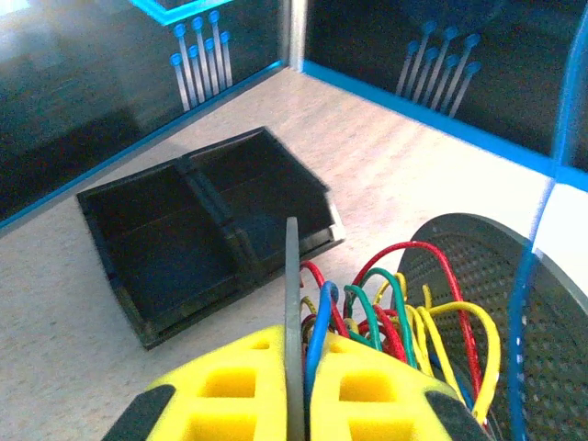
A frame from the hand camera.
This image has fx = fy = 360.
- Is the black open-topped plastic double bin more than 400 mm wide, edge to edge?
= no
- Measure the grey spool at (297, 409) to the black open-topped plastic double bin at (188, 230), straight line. Use mm. Roughly is fine. Digits only.
= 407
- Depth check: which is nearer the camera, the grey spool at (297, 409) or the black open-topped plastic double bin?
= grey spool
